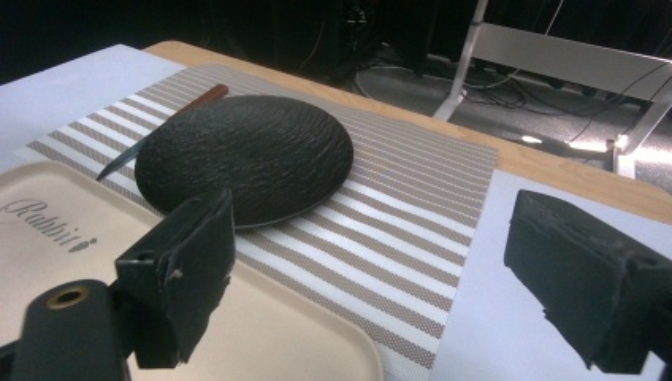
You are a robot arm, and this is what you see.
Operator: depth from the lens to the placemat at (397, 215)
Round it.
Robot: 12 in
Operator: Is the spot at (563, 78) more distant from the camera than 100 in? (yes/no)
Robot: no
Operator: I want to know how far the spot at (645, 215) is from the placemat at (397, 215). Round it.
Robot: 11 in
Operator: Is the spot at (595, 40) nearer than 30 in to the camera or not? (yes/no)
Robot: no
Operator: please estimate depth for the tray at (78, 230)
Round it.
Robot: 11 in
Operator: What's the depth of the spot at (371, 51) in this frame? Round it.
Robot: 81 in
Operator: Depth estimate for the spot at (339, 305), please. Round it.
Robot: 10 in
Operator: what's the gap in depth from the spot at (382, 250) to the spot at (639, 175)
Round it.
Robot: 44 in
